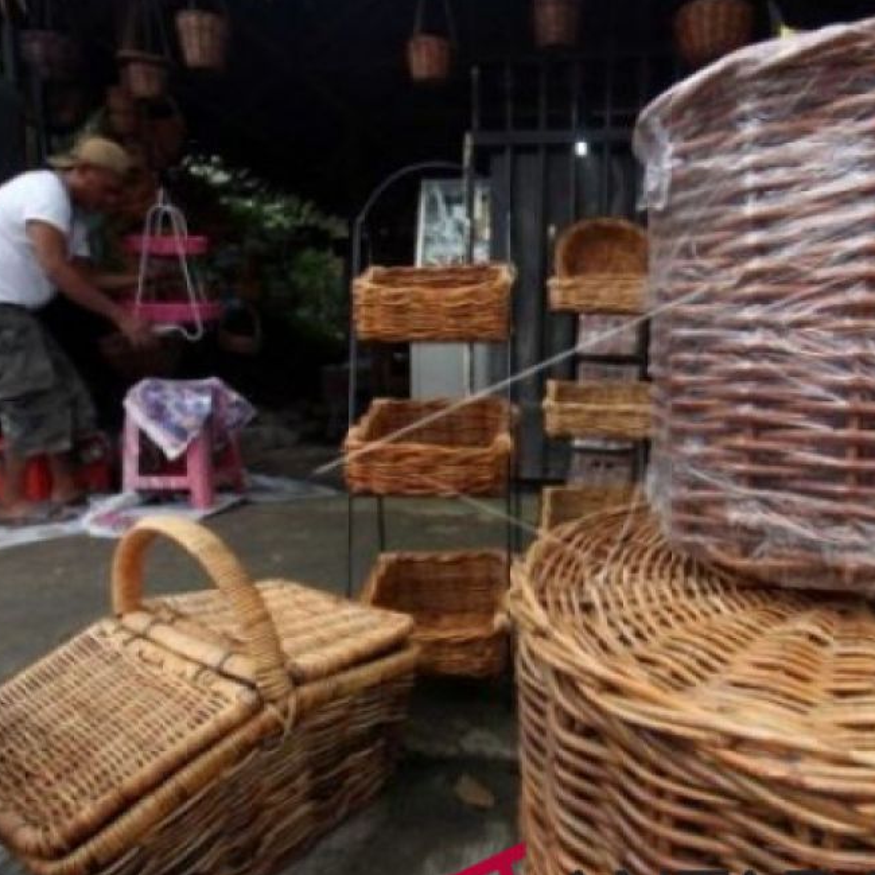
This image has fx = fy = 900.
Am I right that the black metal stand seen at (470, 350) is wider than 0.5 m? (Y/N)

N

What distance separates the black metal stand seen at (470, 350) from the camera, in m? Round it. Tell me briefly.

The black metal stand seen at (470, 350) sits 1.7 m from the camera.

